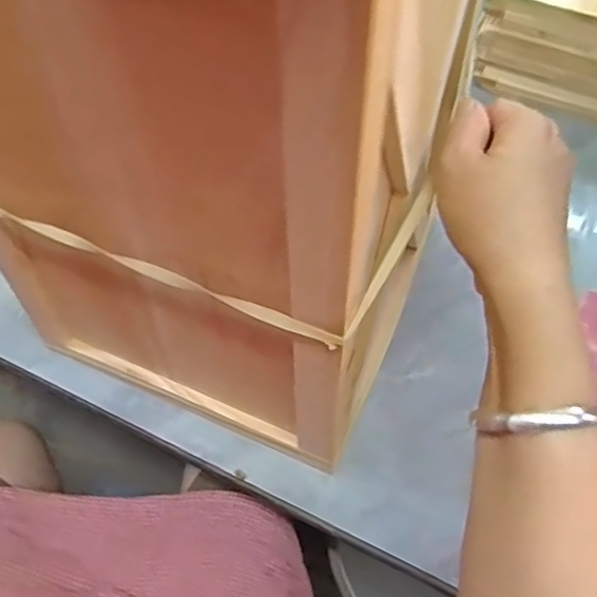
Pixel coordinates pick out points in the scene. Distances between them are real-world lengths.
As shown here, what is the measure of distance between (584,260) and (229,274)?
0.402m

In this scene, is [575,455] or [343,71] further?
[575,455]

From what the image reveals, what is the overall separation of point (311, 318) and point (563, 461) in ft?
0.417

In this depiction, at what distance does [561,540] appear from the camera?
0.903 ft

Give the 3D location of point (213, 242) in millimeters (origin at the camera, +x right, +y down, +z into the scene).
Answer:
(-40, -26, 285)

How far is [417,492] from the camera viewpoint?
466mm

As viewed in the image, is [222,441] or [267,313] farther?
[222,441]

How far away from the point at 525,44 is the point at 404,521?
0.448 m

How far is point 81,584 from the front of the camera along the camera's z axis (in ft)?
1.840

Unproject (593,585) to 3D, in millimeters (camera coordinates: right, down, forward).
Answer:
(120, 118, 270)

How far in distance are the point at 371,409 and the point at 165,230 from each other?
26.8cm

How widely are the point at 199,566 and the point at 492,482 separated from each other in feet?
1.184

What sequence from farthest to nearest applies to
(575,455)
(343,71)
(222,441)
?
1. (222,441)
2. (575,455)
3. (343,71)

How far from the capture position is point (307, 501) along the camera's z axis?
46.8 centimetres

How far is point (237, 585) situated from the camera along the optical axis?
557mm

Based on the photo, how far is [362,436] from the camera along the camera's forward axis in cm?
49.3

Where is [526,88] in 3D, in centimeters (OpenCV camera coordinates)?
(22.6, -21.1, 63.0)

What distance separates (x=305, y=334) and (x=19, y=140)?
16.2cm

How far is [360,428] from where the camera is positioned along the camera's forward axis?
49.5cm

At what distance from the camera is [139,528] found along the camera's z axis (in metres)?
0.611

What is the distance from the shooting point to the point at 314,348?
1.034 feet

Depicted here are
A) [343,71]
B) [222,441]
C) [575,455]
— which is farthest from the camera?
[222,441]
